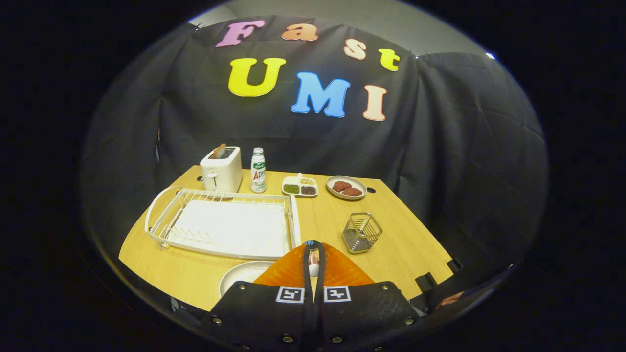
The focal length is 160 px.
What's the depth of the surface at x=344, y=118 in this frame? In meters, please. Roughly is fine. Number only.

0.91

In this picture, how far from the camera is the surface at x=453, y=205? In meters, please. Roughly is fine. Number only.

0.68

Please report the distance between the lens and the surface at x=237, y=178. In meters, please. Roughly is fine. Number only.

0.58

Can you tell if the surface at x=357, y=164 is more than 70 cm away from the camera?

yes

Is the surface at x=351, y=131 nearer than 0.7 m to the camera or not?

no

